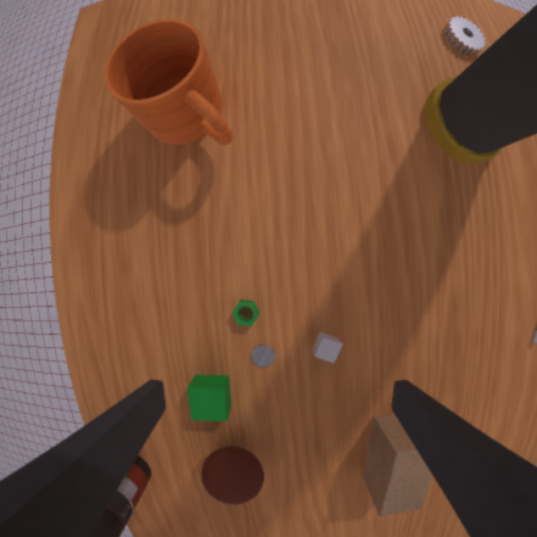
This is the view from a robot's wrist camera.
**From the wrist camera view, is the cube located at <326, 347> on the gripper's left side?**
No

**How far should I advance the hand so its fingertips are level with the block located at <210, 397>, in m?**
0.094

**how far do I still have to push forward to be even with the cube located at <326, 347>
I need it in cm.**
10.9

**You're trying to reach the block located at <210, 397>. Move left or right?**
left

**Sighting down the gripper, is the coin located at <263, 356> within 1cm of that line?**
No

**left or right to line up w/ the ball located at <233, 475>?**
left

